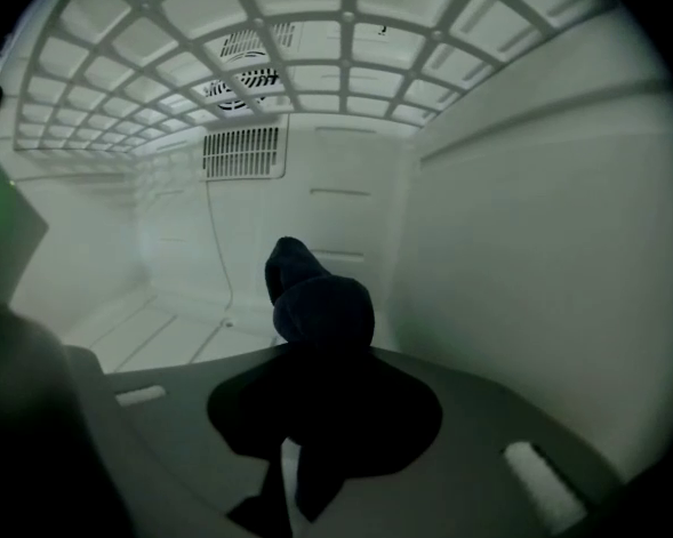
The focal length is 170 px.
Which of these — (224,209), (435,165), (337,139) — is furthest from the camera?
(224,209)

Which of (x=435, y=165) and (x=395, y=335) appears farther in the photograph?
(x=395, y=335)

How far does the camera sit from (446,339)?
0.291 feet

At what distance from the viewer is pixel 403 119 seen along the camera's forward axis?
0.393ft

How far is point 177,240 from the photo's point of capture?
0.547ft

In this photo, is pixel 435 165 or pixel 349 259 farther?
pixel 349 259

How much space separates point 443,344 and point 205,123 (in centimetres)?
25.8

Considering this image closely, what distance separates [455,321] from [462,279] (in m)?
0.023

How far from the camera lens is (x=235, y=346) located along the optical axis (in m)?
0.140

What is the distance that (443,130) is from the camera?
0.085 metres

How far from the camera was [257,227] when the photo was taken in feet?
0.547

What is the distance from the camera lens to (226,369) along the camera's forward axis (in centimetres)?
6.4

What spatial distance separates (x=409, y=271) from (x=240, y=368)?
0.449 ft

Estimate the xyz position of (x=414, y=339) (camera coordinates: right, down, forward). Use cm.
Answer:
(6.1, 5.6, 12.6)

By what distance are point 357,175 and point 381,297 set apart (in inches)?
5.21

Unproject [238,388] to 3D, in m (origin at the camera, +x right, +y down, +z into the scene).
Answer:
(-0.038, 0.048, 0.055)

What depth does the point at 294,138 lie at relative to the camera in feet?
0.447

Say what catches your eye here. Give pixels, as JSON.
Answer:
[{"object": "shelf", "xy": [189, 73]}, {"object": "dark cloth", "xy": [320, 307]}]
